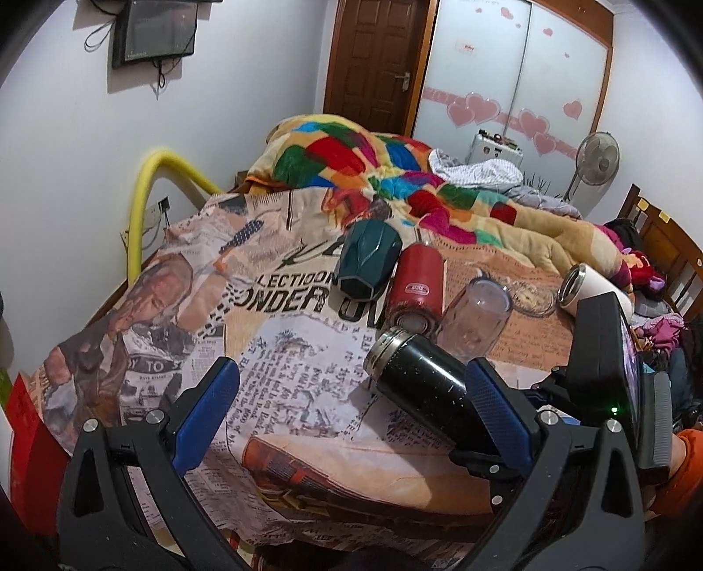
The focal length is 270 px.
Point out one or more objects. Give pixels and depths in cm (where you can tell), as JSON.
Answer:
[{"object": "colourful quilt", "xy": [394, 176], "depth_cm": 86.3}, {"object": "clear glass cup", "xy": [476, 316]}, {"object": "wooden headboard", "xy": [658, 245]}, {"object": "red cup", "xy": [416, 286], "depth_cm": 27.2}, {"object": "newspaper-print sheet", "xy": [299, 364], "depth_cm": 25.8}, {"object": "yellow tube", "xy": [143, 196], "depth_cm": 81.4}]

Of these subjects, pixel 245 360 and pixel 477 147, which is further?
pixel 477 147

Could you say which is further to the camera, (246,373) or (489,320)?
(246,373)

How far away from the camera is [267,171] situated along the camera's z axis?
73.2cm

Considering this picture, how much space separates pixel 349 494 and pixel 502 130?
7.564 ft

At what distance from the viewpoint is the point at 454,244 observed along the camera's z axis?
57.4cm

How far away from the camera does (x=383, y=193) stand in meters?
0.763

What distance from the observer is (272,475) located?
180 mm

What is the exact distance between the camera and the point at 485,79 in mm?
1402

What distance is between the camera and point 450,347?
26.8 cm

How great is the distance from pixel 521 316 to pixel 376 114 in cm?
265.8

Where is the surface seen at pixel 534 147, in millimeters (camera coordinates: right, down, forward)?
(1462, -1088, 1589)

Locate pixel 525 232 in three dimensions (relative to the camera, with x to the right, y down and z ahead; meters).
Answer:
(0.489, -0.145, 0.641)

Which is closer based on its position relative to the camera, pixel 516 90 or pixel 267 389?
pixel 267 389

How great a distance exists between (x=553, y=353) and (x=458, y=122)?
2022 mm

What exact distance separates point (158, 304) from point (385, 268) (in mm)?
343

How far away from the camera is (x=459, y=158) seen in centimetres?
187.0

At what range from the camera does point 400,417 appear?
0.227 metres
